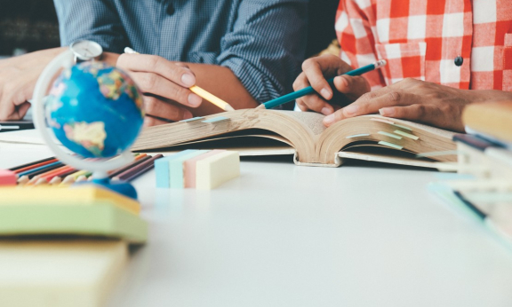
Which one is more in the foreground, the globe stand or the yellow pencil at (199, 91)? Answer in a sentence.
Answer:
Between the globe stand and the yellow pencil at (199, 91), the one that comes first in depth is the globe stand.
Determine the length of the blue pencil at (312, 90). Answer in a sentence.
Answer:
In real life, the blue pencil at (312, 90) is about 173mm long.
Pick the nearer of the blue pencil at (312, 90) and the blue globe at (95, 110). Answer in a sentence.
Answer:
Looking at the blue pencil at (312, 90) and the blue globe at (95, 110), what sits nearer the lens is the blue globe.
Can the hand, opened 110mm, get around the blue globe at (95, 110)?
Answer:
yes
